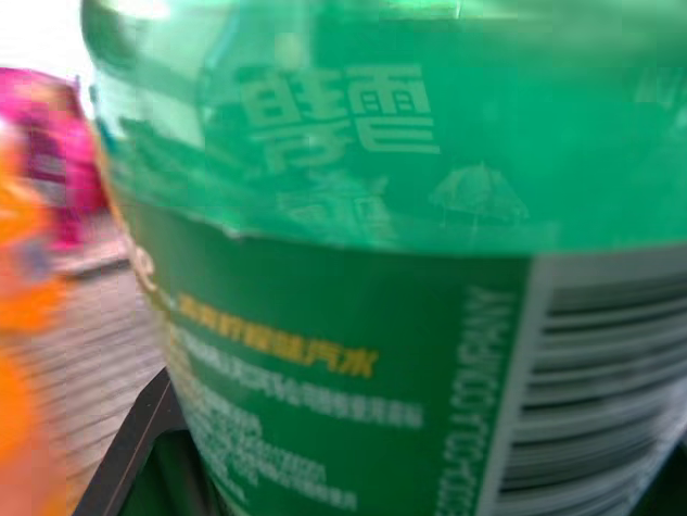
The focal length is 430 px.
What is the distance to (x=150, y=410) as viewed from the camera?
63 millimetres

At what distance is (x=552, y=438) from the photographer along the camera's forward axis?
50 mm

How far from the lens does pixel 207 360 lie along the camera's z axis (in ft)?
0.19

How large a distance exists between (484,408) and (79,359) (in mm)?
275

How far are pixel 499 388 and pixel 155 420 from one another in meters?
0.05

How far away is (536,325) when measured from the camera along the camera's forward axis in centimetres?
5.0

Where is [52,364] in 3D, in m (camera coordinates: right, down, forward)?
(-0.172, 0.063, 0.250)

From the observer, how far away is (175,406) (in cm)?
6.3

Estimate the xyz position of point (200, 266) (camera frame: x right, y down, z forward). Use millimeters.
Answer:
(-20, 1, 61)

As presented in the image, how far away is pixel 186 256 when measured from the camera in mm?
64

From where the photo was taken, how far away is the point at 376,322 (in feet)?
0.17

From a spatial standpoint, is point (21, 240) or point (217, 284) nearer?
point (217, 284)

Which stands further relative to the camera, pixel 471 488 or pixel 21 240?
pixel 21 240

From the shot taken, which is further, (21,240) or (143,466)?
(21,240)

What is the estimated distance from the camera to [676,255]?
54mm

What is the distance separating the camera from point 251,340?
0.177 ft

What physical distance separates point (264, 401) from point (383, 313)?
18 mm

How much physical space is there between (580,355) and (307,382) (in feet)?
0.10

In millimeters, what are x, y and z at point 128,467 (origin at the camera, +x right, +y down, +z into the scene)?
(-31, 30, 61)

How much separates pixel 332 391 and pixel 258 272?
0.02 m
